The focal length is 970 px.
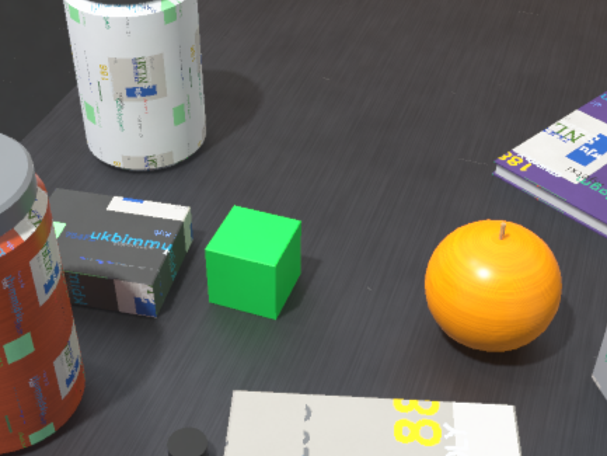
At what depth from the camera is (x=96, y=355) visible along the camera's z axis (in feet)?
1.776

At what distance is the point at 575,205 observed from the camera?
2.072ft

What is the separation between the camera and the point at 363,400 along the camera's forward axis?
0.850 ft

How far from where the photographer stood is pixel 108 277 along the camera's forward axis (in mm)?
552

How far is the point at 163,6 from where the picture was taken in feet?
1.972

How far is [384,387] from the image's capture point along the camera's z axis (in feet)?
1.724

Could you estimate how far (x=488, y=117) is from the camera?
0.731m

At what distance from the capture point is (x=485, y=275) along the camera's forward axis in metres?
0.505
